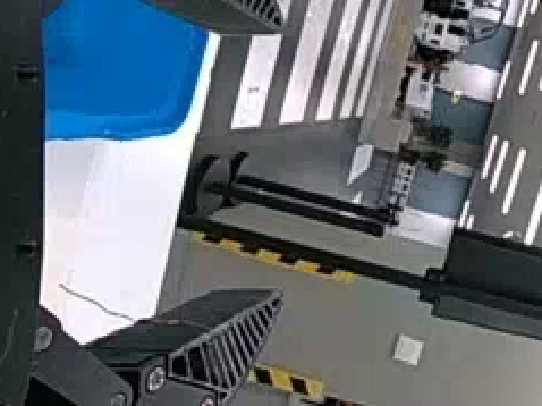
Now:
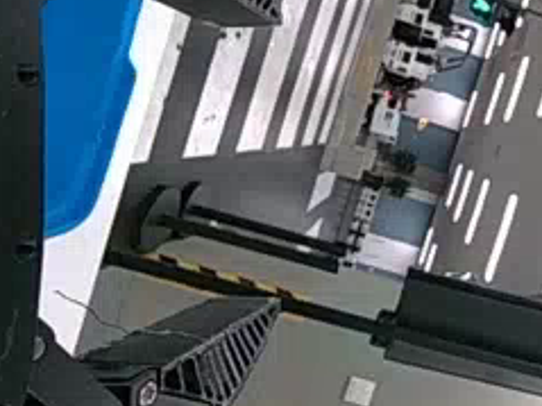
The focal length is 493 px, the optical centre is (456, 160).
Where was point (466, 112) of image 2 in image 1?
[499, 83]
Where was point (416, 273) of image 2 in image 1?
[461, 231]
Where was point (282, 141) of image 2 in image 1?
[321, 114]
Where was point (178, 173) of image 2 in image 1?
[226, 144]
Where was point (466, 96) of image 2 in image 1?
[499, 67]
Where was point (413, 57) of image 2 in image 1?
[446, 29]
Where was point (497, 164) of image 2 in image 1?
[533, 133]
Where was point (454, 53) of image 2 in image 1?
[487, 23]
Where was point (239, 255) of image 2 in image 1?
[288, 221]
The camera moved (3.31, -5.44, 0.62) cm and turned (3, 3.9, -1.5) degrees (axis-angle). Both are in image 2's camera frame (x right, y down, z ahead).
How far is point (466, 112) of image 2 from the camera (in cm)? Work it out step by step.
In image 1: (499, 83)
Lens distortion: small
With the camera's turn undone = (499, 83) rotated by (-3, -3.9, 1.5) degrees = (467, 110)
Disparity in y = 110 - 112 = -2 px, too small to triangulate
Estimated depth ≈ 1097.1 cm
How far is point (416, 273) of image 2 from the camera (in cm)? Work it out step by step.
In image 1: (461, 231)
Lens distortion: small
With the camera's turn undone = (461, 231) rotated by (-3, -3.9, 1.5) degrees = (425, 257)
Disparity in y = 257 - 273 = -16 px
Pixels from centre = 257 - 160 = 97 px
Depth = (focal length · move down - pixels from centre · move ahead) / disparity = (493 · (-5.44) - 97 · 0.62) / (-16) = (-2681.92 - 60.14) / (-16) = -2742.06 / (-16) = 171.4 cm
